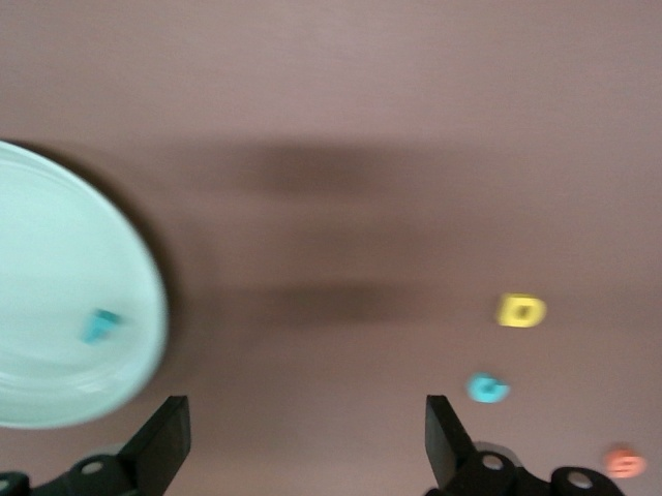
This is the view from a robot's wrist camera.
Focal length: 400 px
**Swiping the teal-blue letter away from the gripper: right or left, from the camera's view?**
left

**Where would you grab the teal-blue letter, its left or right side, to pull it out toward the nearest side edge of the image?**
left

